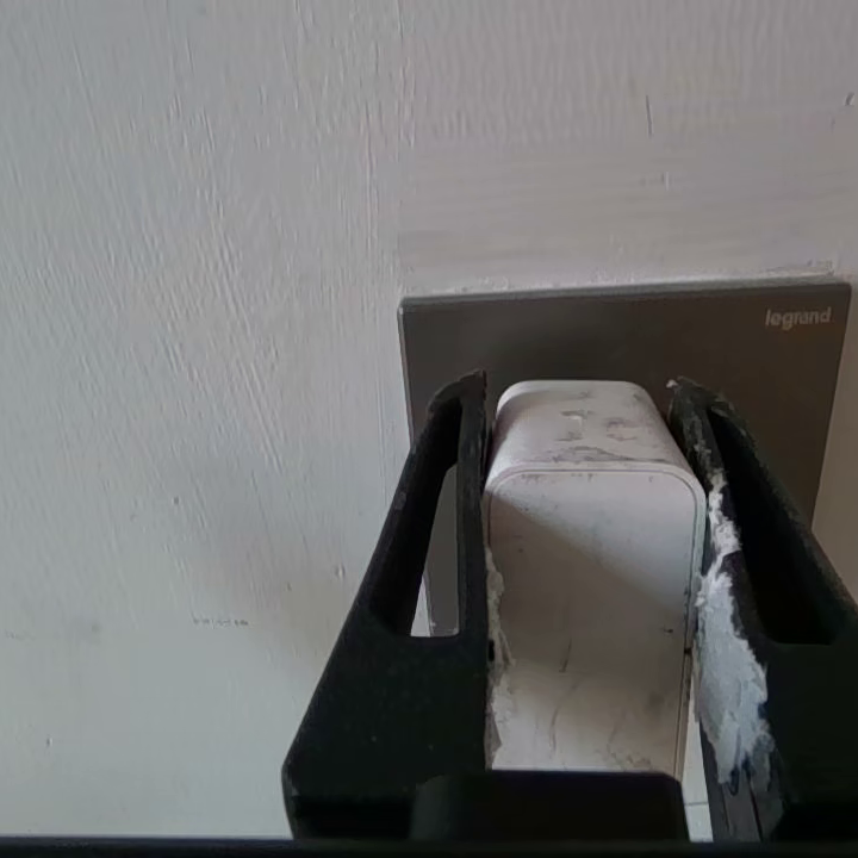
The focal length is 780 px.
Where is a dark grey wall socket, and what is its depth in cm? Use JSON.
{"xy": [762, 346], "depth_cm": 14.9}
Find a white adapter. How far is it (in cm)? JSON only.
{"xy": [590, 538], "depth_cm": 9.5}
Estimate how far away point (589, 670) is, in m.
0.104
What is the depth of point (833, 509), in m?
0.174
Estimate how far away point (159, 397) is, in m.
0.155
